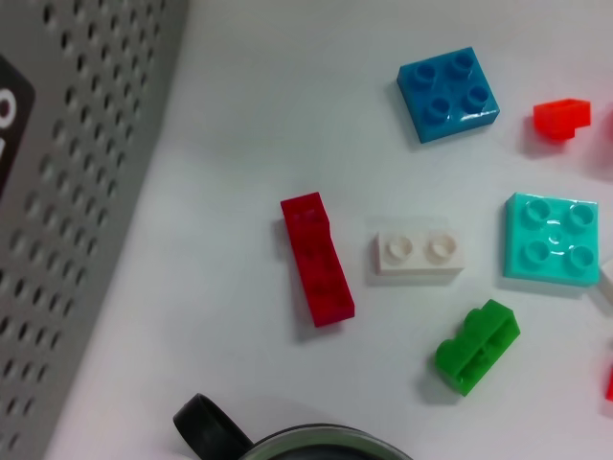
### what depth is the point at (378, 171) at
About 9.2 in.

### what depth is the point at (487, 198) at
About 9.1 in.

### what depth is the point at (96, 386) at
About 8.3 in.

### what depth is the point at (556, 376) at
About 8.3 in.

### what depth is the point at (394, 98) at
About 9.6 in.

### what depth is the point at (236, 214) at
About 9.0 in.

